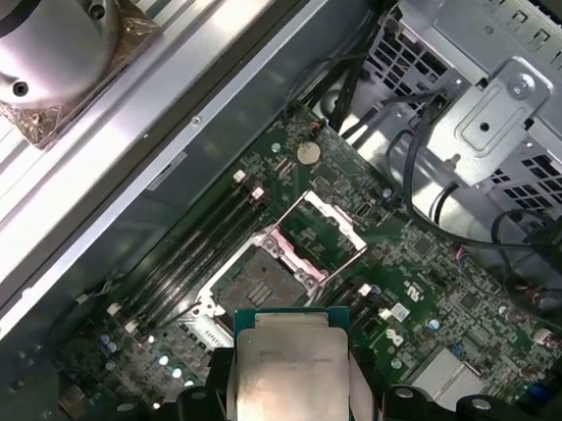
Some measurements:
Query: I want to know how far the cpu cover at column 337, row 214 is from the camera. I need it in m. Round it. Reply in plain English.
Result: Along the camera's viewing axis, the cpu cover at column 337, row 214 is 0.34 meters out.
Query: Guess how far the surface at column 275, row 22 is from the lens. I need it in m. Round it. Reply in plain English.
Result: The surface at column 275, row 22 is at a depth of 0.20 meters.
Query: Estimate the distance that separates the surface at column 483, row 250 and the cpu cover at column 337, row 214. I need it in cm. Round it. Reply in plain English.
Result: The vector from the surface at column 483, row 250 to the cpu cover at column 337, row 214 has a length of 13 centimeters.
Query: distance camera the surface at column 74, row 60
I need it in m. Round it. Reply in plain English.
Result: Along the camera's viewing axis, the surface at column 74, row 60 is 0.33 meters out.
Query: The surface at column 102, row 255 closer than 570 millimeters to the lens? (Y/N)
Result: Y
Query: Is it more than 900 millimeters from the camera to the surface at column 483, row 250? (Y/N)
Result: N
